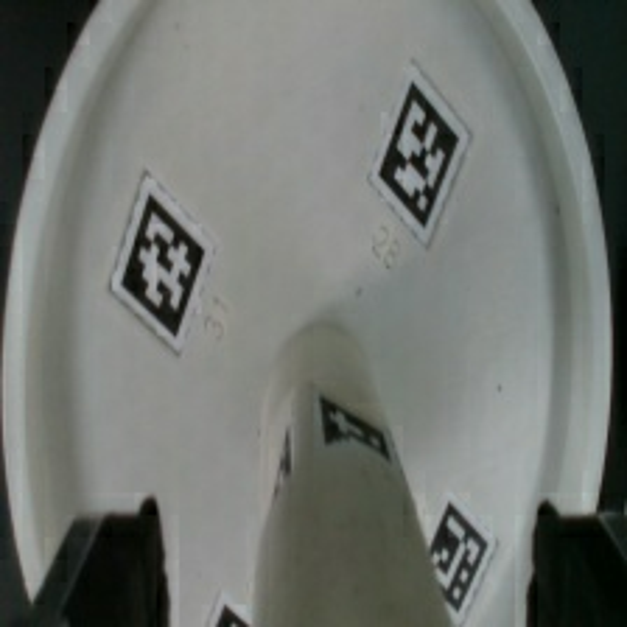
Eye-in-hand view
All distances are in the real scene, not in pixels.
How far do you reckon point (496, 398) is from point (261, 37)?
Close to 0.112 m.
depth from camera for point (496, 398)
It's roughly 0.167 m from the lens.
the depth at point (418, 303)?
It's about 0.159 m away.
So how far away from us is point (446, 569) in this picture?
Around 0.176 m.
